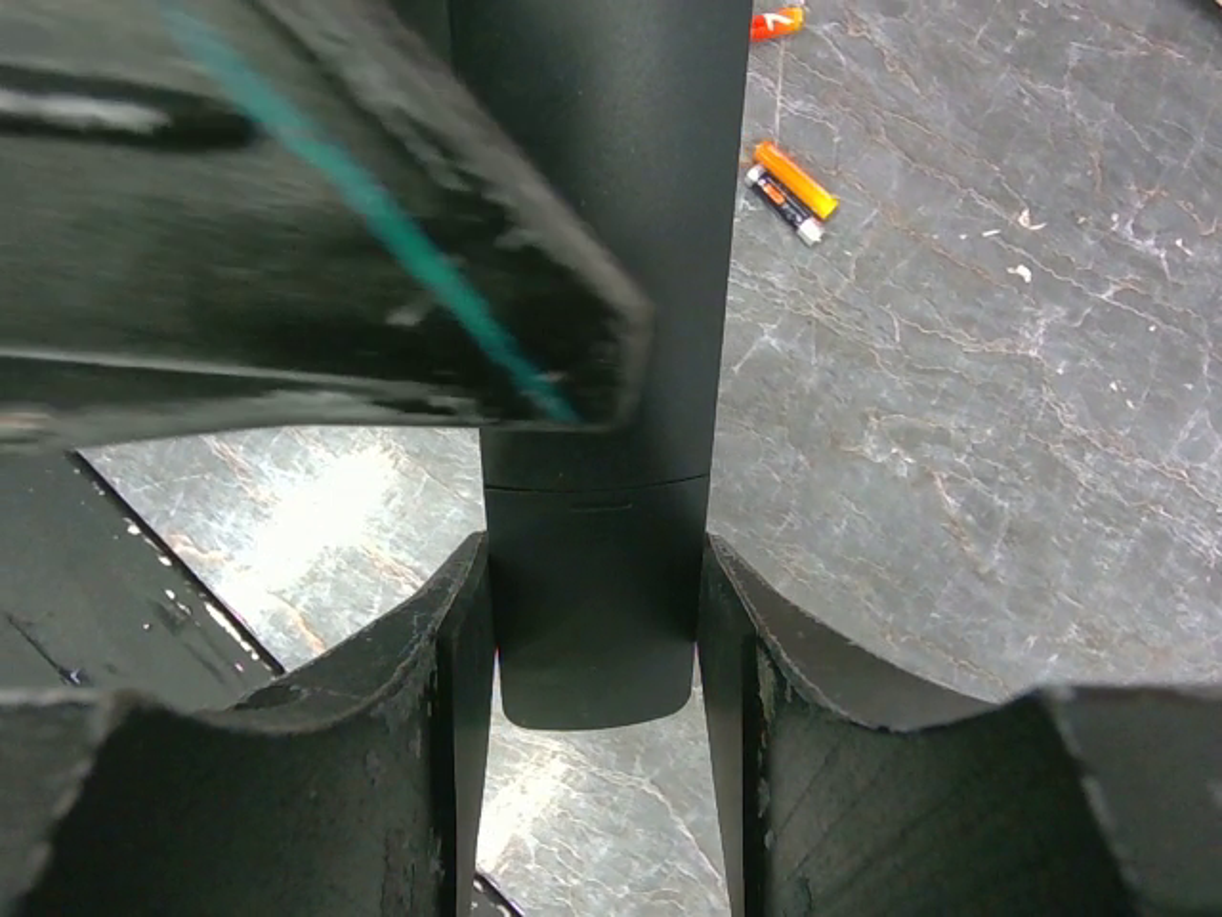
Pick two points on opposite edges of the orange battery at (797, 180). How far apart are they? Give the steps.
Real span ~ 4.3 cm
Edge pixels: (758, 144), (831, 211)
Span in the image = sqrt((831 - 758)**2 + (211 - 144)**2) = 99 px
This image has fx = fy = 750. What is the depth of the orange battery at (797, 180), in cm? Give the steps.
Depth = focal length * real span / span in the image = 750 * 4.3 / 99 = 32.6 cm
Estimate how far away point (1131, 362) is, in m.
0.332
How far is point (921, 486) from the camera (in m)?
0.324
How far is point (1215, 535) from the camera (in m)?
0.326
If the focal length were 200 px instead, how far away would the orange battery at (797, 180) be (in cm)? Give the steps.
Depth = focal length * real span / span in the image = 200 * 4.3 / 99 = 8.7 cm
